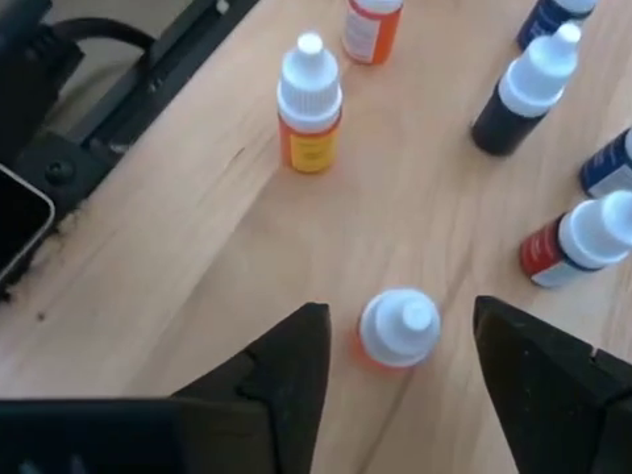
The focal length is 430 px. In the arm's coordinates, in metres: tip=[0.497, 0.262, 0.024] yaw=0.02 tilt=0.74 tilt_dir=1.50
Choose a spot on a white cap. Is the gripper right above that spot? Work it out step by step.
White cap: at (400, 317)
Where the gripper would land: (404, 311)
Error right in the picture ≈ -0.004 m
Error up in the picture ≈ -0.006 m
Picture right, in the arm's axes = (cos(yaw), sin(yaw)) = (cos(0.02), sin(0.02)) = (1.000, 0.020)
Picture up, in the arm's axes = (-sin(yaw), cos(yaw)) = (-0.020, 1.000)
Move = error right × picture right + error up × picture up = -0.004 × (1.000, 0.020) + (-0.006) × (-0.020, 1.000) = (-0.004, -0.006) m
Goal = tip + move = (0.497, 0.262) + (-0.004, -0.006) = (0.493, 0.256) m
Distance to move = √((-0.004)² + (-0.006)²) = 0.007 m
Lined up (within 0.02 m)? 0.007 < 0.02, so yes
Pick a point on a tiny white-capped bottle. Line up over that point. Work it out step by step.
Tiny white-capped bottle: at (310, 94)
Where the gripper would land: (404, 311)
Error right in the picture ≈ -0.026 m
Error up in the picture ≈ 0.052 m
Picture right, in the arm's axes = (cos(yaw), sin(yaw)) = (cos(0.02), sin(0.02)) = (1.000, 0.020)
Picture up, in the arm's axes = (-sin(yaw), cos(yaw)) = (-0.020, 1.000)
Move = error right × picture right + error up × picture up = -0.026 × (1.000, 0.020) + 0.052 × (-0.020, 1.000) = (-0.027, 0.051) m
Goal = tip + move = (0.497, 0.262) + (-0.027, 0.051) = (0.470, 0.313) m
Distance to move = √((-0.027)² + 0.051²) = 0.058 m
Lined up before the move (within 0.02 m)? 0.058 ≥ 0.02, so no
